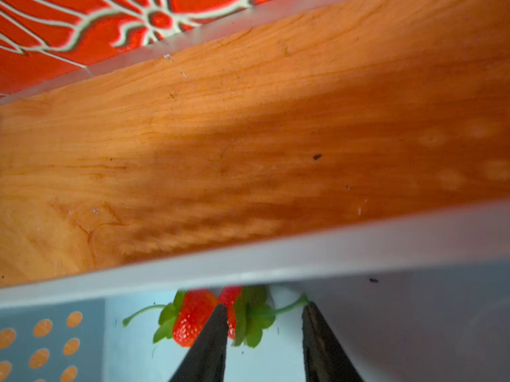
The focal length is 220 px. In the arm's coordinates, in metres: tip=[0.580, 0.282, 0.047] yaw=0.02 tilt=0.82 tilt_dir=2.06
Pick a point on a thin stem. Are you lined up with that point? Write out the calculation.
Thin stem: pixel (153, 307)
Going straight down, the gripper lands at: (286, 306)
Offset right in the image ≈ -0.095 m
Offset up in the image ≈ -0.009 m
Image right, in the arm's axes = (cos(yaw), sin(yaw)) = (cos(0.02), sin(0.02)) = (1.000, 0.020)
Image up, in the arm's axes = (-sin(yaw), cos(yaw)) = (-0.020, 1.000)
Move = offset right × image right + offset up × image up = -0.095 × (1.000, 0.020) + (-0.009) × (-0.020, 1.000) = (-0.095, -0.011) m
New position = tip + move = (0.580, 0.282) + (-0.095, -0.011) = (0.485, 0.271) m
Distance to move = √((-0.095)² + (-0.011)²) = 0.096 m
Lined up (within 0.02 m)? 0.096 ≥ 0.02, so no
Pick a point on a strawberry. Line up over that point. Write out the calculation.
Strawberry: pixel (236, 290)
Going straight down, the gripper lands at: (286, 306)
Offset right in the image ≈ -0.024 m
Offset up in the image ≈ 0.006 m
Image right, in the arm's axes = (cos(yaw), sin(yaw)) = (cos(0.02), sin(0.02)) = (1.000, 0.020)
Image up, in the arm's axes = (-sin(yaw), cos(yaw)) = (-0.020, 1.000)
Move = offset right × image right + offset up × image up = -0.024 × (1.000, 0.020) + 0.006 × (-0.020, 1.000) = (-0.024, 0.006) m
New position = tip + move = (0.580, 0.282) + (-0.024, 0.006) = (0.556, 0.288) m
Distance to move = √((-0.024)² + 0.006²) = 0.025 m
Lined up before the move (within 0.02 m)? 0.025 ≥ 0.02, so no
